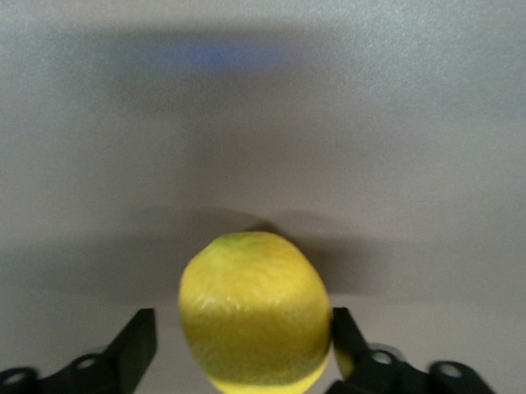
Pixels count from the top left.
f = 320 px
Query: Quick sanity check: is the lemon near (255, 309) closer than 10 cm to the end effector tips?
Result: yes
